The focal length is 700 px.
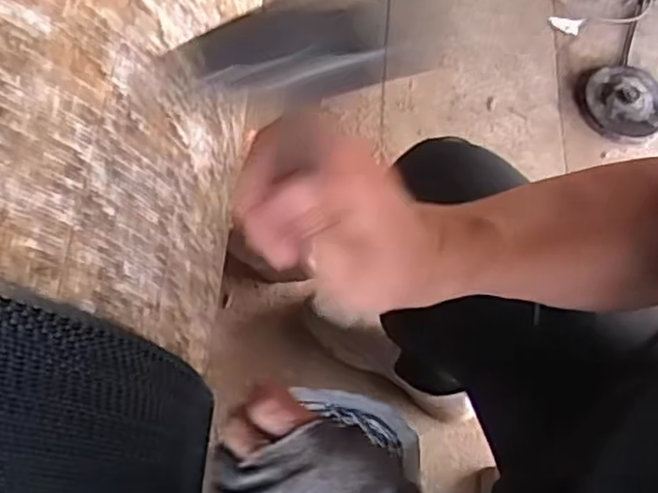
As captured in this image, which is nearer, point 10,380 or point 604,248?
point 10,380

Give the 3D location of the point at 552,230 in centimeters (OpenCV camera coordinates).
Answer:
(13.5, -1.0, 41.5)

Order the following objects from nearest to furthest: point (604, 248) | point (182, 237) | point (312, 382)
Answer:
1. point (604, 248)
2. point (182, 237)
3. point (312, 382)

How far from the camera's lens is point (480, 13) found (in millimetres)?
1277

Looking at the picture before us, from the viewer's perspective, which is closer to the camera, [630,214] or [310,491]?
[310,491]

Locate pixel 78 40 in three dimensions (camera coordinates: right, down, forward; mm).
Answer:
(-143, -119, 412)

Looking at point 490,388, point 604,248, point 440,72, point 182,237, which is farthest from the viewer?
point 440,72

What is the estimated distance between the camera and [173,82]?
1.561 feet

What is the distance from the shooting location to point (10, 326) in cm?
34.1

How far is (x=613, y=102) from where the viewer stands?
1.13 metres

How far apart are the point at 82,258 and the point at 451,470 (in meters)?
0.67

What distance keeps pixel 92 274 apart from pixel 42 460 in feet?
0.33

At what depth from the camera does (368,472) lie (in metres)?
0.37

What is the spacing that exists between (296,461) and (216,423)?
57.7 cm

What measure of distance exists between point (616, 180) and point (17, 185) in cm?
35.1

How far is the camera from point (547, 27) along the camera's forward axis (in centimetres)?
122.1

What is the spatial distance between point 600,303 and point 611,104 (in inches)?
31.45

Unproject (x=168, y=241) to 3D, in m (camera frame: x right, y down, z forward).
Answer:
(-0.103, -0.003, 0.459)

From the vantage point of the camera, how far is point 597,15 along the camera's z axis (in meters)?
1.22

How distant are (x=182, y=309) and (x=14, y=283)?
0.457 feet

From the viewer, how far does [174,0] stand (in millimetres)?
494

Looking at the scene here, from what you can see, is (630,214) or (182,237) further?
(182,237)

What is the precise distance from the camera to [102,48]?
1.399 ft
